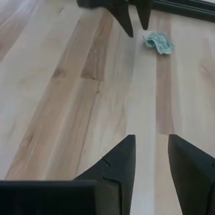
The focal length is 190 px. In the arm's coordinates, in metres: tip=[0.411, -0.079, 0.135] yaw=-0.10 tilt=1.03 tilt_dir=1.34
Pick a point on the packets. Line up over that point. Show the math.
Packets: pixel (158, 41)
Spot straight below the gripper: (116, 200)
Gap right in the image ≈ 0.071 m
Gap up in the image ≈ 0.312 m
Image right, in the arm's axes = (cos(yaw), sin(yaw)) = (cos(-0.10), sin(-0.10)) = (0.995, -0.100)
Image up, in the arm's axes = (-sin(yaw), cos(yaw)) = (0.100, 0.995)
Move = gap right × image right + gap up × image up = 0.071 × (0.995, -0.100) + 0.312 × (0.100, 0.995) = (0.102, 0.303) m
Target = tip + move = (0.411, -0.079) + (0.102, 0.303) = (0.513, 0.224) m
Distance to move = √(0.102² + 0.303²) = 0.320 m
Lined up before moving (within 0.02 m)? 0.320 ≥ 0.02, so no
